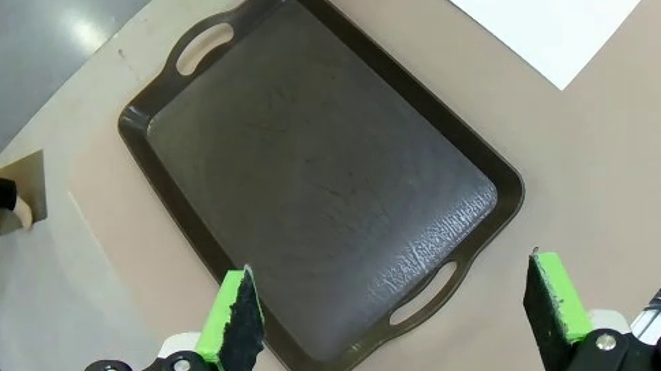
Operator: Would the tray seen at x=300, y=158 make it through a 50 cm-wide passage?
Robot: Yes.
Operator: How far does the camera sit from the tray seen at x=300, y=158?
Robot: 52.1 cm.
